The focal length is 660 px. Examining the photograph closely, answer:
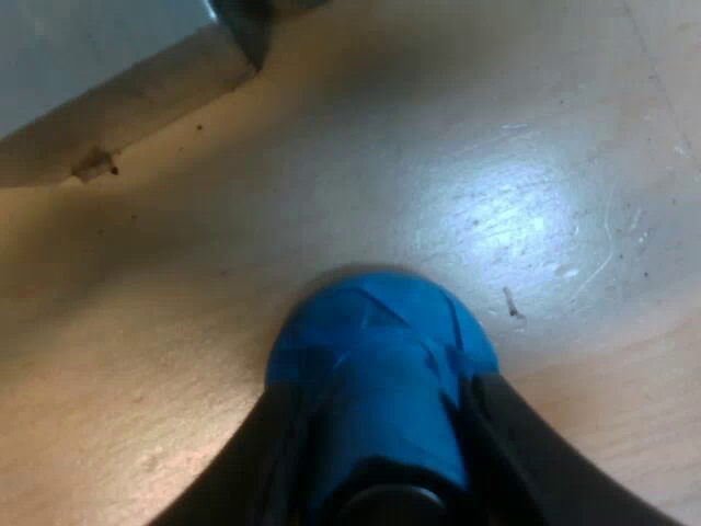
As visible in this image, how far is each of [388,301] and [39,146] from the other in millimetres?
64

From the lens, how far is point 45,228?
0.452 ft

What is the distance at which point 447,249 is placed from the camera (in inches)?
5.61

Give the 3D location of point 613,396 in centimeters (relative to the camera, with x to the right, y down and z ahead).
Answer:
(5.7, 2.6, 15.0)

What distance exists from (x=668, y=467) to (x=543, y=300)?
0.163 feet

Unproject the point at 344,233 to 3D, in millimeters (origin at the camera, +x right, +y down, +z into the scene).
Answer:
(-3, -10, 141)

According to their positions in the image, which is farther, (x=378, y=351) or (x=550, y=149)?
(x=550, y=149)

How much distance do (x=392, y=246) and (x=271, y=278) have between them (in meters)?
0.027

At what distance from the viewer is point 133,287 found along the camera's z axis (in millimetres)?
141

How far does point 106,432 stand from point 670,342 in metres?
0.126

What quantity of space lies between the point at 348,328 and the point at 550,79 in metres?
0.067

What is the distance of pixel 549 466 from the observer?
0.083 metres

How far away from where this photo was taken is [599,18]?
136mm

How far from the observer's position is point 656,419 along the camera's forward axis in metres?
0.151

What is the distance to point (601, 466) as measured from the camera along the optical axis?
0.153 metres

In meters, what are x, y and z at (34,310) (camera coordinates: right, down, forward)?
(-0.068, 0.006, 0.141)

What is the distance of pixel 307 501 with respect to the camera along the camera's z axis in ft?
0.284

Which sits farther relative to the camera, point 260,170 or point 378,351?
point 260,170

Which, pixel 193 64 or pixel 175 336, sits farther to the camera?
pixel 175 336

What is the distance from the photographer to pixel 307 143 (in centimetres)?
13.7

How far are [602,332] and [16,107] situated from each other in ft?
0.395
